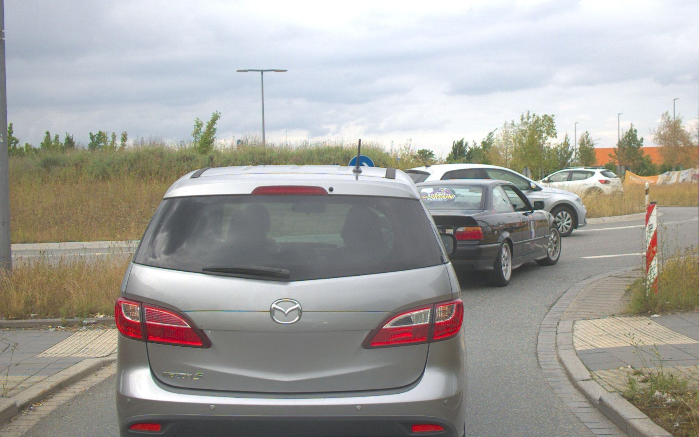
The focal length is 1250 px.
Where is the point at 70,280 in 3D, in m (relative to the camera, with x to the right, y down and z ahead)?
(-3.22, 0.77, 14.55)

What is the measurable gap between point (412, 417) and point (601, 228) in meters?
21.8

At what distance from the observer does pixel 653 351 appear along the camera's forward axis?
34.2ft

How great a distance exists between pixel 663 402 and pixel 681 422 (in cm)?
40

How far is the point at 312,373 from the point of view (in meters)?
5.74

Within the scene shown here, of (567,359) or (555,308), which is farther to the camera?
(555,308)

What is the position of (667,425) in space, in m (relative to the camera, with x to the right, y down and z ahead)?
(1.89, 1.24, 7.36)

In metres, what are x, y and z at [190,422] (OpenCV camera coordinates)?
(-0.71, 0.93, 5.62)

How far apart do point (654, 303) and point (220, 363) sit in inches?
314

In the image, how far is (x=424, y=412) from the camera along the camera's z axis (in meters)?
5.61

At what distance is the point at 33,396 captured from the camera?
8497 mm

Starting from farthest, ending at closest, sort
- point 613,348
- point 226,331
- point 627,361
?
point 613,348, point 627,361, point 226,331

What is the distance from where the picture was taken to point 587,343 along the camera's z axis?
37.1 feet

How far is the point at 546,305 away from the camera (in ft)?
46.5

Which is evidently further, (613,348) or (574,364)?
(613,348)

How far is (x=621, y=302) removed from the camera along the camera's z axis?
14431mm

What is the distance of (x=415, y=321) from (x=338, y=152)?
28460 mm

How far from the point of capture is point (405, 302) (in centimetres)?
566

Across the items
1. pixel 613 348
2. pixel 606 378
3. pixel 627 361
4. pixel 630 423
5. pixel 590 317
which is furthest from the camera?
pixel 590 317

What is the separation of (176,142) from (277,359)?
1330 inches

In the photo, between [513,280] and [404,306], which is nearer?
[404,306]

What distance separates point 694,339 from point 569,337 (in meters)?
1.22

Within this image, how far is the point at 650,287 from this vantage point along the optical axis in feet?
51.1
